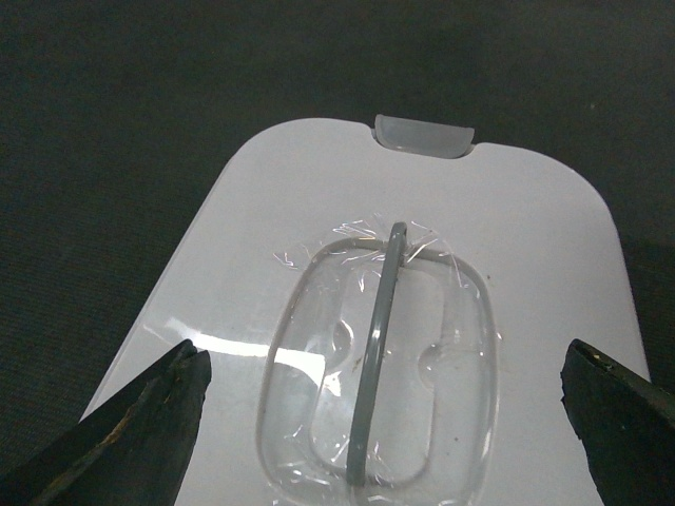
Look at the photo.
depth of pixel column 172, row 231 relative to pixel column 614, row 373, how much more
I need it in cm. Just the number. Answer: 16.9
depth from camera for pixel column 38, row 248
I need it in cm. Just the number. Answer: 24.5
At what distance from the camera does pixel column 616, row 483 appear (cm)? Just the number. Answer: 8.3
